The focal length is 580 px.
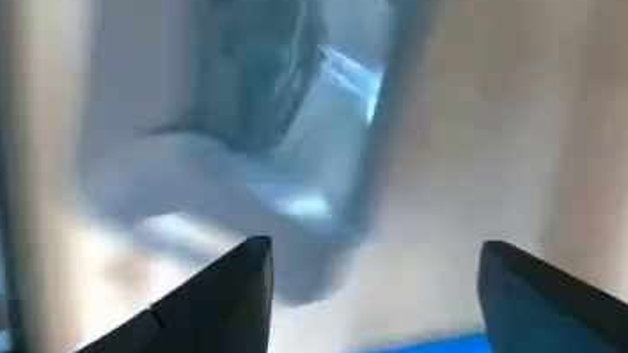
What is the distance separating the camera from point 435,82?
27.7 cm

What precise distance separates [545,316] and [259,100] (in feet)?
0.81

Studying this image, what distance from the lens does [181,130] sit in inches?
13.06

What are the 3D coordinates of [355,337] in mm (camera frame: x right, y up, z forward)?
(24, -94, 334)

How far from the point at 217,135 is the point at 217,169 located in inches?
0.79

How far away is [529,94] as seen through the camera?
0.27 m

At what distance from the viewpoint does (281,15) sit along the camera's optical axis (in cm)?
29.3

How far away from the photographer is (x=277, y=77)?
0.30m

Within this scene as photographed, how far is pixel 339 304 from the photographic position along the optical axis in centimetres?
33.1

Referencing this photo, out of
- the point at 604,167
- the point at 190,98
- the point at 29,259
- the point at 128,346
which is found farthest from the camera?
the point at 29,259

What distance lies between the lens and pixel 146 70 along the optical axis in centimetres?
32.7

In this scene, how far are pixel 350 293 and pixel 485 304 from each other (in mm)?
228

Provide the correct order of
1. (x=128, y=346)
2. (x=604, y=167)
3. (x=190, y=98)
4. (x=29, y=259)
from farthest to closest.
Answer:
(x=29, y=259) > (x=190, y=98) > (x=604, y=167) > (x=128, y=346)

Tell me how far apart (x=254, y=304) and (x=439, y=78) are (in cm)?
21.3

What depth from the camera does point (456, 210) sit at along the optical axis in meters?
0.29

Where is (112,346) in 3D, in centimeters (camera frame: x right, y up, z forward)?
(-2.3, -2.0, 6.7)

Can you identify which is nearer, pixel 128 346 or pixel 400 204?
pixel 128 346

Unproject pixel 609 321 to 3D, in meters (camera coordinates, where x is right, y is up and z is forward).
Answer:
(0.038, -0.019, 0.072)

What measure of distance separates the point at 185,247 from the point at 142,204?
3.7cm

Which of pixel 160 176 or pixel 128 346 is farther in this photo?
pixel 160 176

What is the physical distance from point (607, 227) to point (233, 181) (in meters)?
0.20

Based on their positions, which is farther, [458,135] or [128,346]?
[458,135]

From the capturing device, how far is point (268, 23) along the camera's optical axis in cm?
29.6
